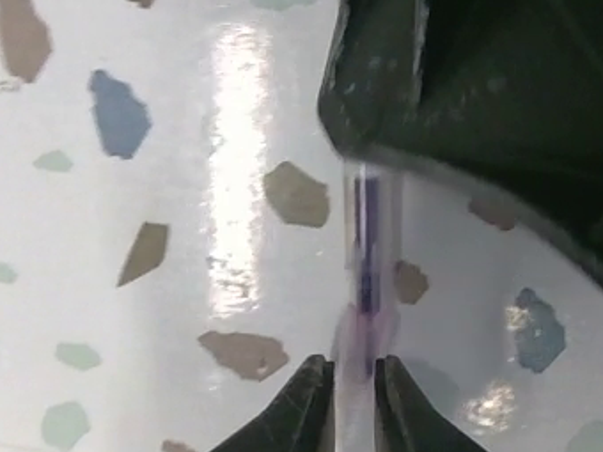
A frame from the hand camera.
camera-nearest of the surface at x=137, y=197 and the surface at x=458, y=54: surface at x=458, y=54
the surface at x=472, y=148 camera range (inches): 3.4
viewer distance to the surface at x=140, y=321 (inches): 6.6
camera-nearest of the surface at x=529, y=312 and the surface at x=366, y=7: surface at x=366, y=7
the surface at x=250, y=121 depth estimate (inches): 6.0
